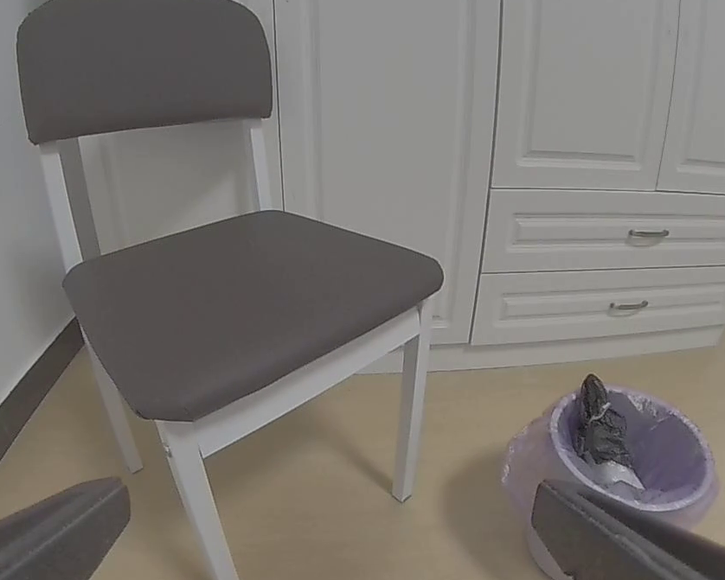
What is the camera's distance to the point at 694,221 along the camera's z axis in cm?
91.9

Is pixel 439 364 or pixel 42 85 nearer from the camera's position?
pixel 42 85

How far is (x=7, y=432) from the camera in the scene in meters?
0.75

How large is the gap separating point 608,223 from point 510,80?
384mm

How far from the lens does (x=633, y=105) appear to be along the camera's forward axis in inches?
31.14

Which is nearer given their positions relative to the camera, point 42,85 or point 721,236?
point 42,85

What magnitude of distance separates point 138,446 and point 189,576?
1.039 feet

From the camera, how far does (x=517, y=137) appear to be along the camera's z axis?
80.8 cm

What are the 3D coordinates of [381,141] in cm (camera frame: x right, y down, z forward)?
(3.6, -27.1, 79.2)

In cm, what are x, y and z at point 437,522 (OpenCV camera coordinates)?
(12.7, 38.4, 69.5)

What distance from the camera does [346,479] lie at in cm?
77.5

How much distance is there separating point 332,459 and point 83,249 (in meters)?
0.68

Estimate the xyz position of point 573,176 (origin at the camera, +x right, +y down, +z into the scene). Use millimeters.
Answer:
(429, -225, 851)

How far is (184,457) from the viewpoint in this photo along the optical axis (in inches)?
14.14

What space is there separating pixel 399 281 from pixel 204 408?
259 millimetres

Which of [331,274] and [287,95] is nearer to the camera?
[331,274]

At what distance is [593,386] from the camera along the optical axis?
0.60 metres

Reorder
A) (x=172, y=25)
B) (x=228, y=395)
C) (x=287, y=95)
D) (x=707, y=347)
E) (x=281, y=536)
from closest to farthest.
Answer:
1. (x=228, y=395)
2. (x=172, y=25)
3. (x=281, y=536)
4. (x=287, y=95)
5. (x=707, y=347)

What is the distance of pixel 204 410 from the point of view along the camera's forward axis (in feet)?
1.08

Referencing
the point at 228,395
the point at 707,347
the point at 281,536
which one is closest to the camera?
the point at 228,395

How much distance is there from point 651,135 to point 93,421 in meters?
1.33

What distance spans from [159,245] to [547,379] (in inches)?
35.18

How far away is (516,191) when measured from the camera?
0.86 m
